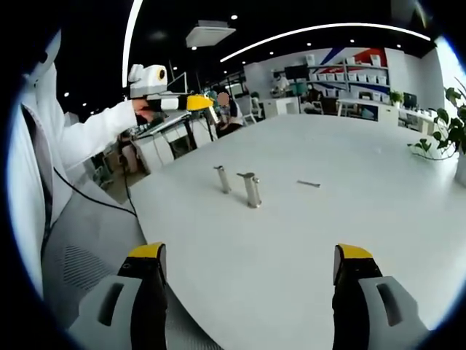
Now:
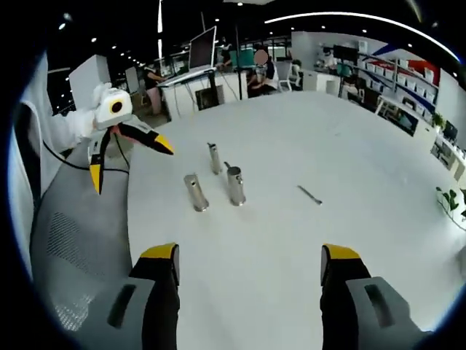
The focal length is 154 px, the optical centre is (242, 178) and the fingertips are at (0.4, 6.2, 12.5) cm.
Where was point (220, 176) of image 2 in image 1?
[230, 193]
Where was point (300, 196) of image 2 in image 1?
[303, 187]
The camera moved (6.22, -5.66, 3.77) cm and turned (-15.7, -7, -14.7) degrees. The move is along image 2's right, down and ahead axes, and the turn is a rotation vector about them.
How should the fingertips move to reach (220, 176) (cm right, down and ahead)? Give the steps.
Match in image 1: (230, 193)
Lens distortion: small
Without the rotation = (230, 193) rotated by (15.7, 7, 14.7) degrees = (251, 150)
Parallax in x = 251 - 220 = 31 px
Pixels from centre = 251 - 242 = 9 px
Depth = (focal length * move right - pixels from centre * move ahead) / parallax = (154 * 6.22 - 9 * 3.77) / 31 = (957.88 - 33.93) / 31 = 923.95 / 31 = 29.8 cm
Right of the camera = (x - centre x) * depth / focal length = (220 - 242) * 29.8 / 154 = -4.3 cm
Down from the camera = (y - centre y) * depth / focal length = (176 - 178) * 29.8 / 154 = -0.4 cm
From the fingertips = (right, down, depth) - fingertips = (-4.3, -0.4, 29.8) - (0.4, 6.2, 12.5) = (-4.7, -6.6, 17.3) cm
Between the fingers? no
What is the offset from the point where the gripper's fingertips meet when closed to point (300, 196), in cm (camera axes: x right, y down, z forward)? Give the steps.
Match in image 1: (303, 187)
Lens distortion: small
Without the rotation = (303, 187) rotated by (15.7, 7, 14.7) degrees = (327, 163)
Parallax in y = 163 - 196 = -33 px
Pixels from centre = 163 - 178 = -15 px
Depth = (focal length * move down - pixels from centre * move ahead) / parallax = (154 * (-5.66) - (-15) * 3.77) / (-33) = (-871.64 - (-56.55)) / (-33) = -815.09 / (-33) = 24.7 cm
Right of the camera ~ 9.9 cm
Down from the camera ~ 3.1 cm
From the fingertips = (right, down, depth) - fingertips = (9.9, 3.1, 24.7) - (0.4, 6.2, 12.5) = (9.5, -3.1, 12.2) cm
Between the fingers? no
